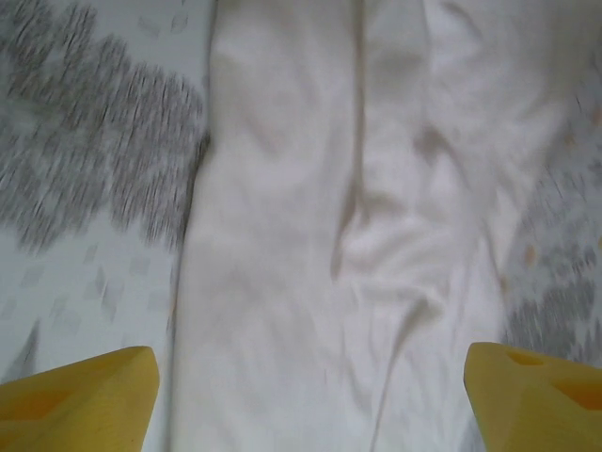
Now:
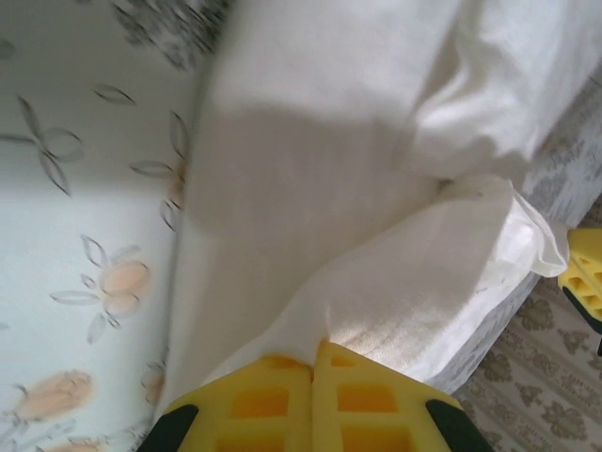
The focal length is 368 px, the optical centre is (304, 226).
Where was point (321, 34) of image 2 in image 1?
[256, 217]
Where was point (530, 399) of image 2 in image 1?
out of view
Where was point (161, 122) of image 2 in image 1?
[164, 275]
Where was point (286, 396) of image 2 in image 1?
on the gripper
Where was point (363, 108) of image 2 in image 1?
[300, 253]
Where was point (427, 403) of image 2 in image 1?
on the gripper
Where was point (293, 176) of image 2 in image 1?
[255, 300]
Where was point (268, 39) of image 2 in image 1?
[223, 225]
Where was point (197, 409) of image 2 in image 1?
on the gripper
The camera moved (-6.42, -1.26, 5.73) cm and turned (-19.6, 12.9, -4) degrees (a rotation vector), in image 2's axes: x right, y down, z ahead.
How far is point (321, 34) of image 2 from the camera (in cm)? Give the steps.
Match in image 1: (256, 217)
Lens distortion: small
With the camera's turn undone = (256, 217) rotated by (19.6, -12.9, 4) degrees = (165, 72)
Parallax in x = 165 − 321 = -156 px
Pixels from centre = 165 − 304 = -139 px
Depth = (focal length × move right − pixels from centre × move ahead) ÷ parallax = (368 × (-6.42) − (-139) × 5.73) ÷ (-156) = (-2362.56 − (-796.47)) ÷ (-156) = -1566.09 ÷ (-156) = 10.0 cm
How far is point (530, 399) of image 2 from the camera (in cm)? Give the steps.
Match in image 1: out of view, so can't triangulate
Depth ≈ 67.8 cm
